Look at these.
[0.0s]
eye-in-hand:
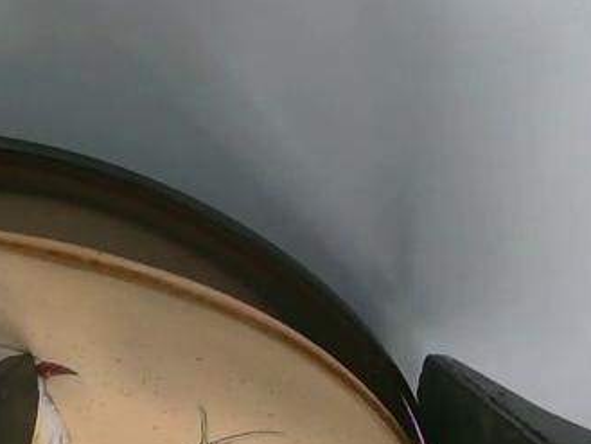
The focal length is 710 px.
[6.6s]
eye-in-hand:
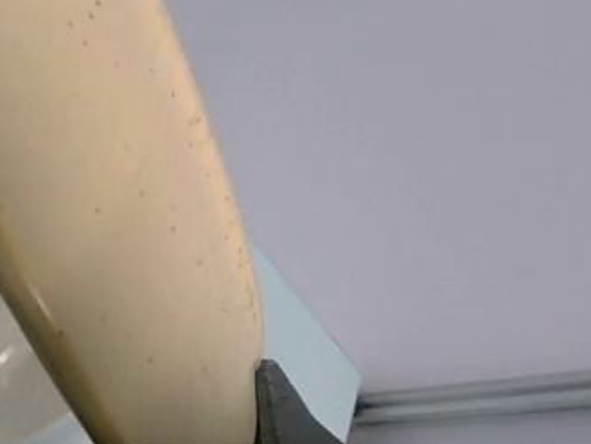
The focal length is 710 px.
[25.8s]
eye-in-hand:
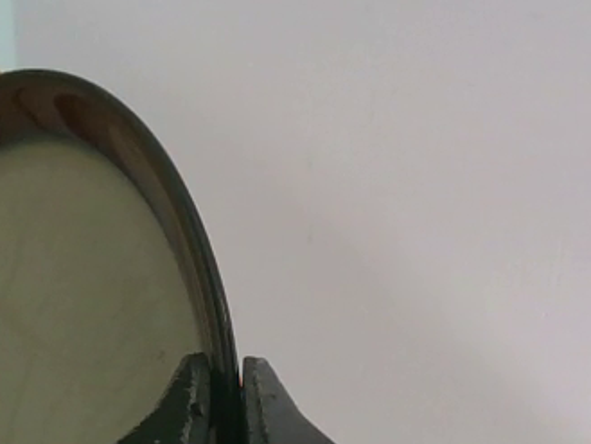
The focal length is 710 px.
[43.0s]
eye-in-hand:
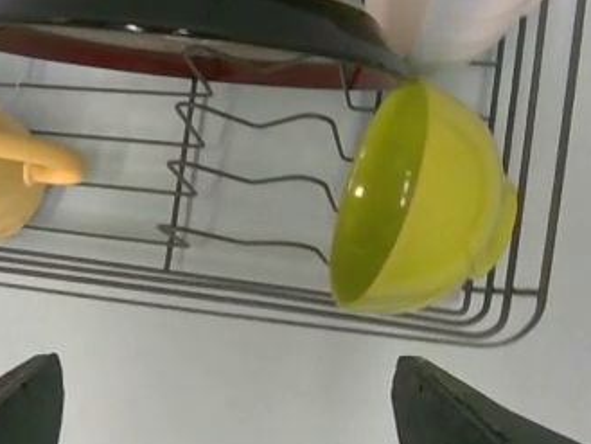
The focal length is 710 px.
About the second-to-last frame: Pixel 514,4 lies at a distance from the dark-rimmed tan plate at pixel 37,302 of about 33.7 cm.
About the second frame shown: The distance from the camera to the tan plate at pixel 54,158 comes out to 7.4 cm.
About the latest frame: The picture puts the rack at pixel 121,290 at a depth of 42.9 cm.
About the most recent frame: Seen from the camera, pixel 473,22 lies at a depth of 30.2 cm.
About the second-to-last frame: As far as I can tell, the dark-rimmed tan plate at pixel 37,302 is 19.6 cm from the camera.
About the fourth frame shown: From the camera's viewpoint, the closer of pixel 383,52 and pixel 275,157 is pixel 383,52.
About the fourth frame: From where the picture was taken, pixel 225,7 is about 22.8 cm away.
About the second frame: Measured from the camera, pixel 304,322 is 69.3 cm away.
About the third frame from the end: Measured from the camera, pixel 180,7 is 49.7 cm away.
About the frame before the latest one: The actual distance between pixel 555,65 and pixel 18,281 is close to 33.7 cm.
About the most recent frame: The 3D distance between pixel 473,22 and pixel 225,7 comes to 12.1 cm.
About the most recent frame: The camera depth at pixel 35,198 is 41.2 cm.
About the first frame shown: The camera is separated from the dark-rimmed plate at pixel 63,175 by 11.9 cm.
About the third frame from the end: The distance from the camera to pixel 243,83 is 52.7 cm.
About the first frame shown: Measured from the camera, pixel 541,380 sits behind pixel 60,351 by 5.4 cm.
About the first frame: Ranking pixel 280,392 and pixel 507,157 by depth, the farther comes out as pixel 507,157.
